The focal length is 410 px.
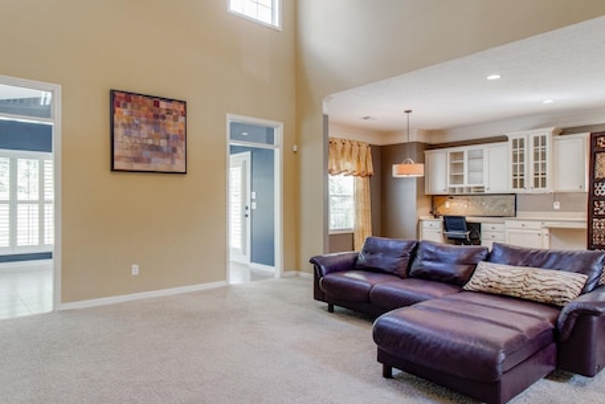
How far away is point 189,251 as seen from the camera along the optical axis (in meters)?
5.24

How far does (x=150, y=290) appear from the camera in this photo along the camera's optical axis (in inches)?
192

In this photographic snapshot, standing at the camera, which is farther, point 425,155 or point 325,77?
point 425,155

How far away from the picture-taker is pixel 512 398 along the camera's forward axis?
2445mm

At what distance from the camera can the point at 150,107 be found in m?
4.82

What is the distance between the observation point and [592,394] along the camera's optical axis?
2644mm

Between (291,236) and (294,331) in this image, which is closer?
(294,331)

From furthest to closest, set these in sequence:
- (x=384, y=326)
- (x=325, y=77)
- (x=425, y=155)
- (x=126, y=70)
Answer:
1. (x=425, y=155)
2. (x=325, y=77)
3. (x=126, y=70)
4. (x=384, y=326)

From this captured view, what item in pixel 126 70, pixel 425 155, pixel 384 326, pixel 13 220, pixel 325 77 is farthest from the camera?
pixel 425 155

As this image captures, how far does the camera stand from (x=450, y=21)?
449 centimetres

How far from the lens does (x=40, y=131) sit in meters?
7.29

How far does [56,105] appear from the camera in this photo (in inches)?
165

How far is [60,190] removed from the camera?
420cm

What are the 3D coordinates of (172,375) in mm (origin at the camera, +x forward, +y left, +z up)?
(2739, 892, -1188)

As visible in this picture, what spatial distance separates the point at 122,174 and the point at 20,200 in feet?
12.9

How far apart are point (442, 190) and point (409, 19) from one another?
446 centimetres

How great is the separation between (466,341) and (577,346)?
94 centimetres

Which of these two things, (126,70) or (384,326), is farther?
(126,70)

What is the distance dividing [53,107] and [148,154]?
1088 millimetres

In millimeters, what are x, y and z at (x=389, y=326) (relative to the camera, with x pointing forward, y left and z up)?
(2691, -559, -808)

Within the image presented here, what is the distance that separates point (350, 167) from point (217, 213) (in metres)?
3.58

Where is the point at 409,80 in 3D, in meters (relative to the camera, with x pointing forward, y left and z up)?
(5.19, -1.30, 1.50)

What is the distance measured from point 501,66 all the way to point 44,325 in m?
5.46
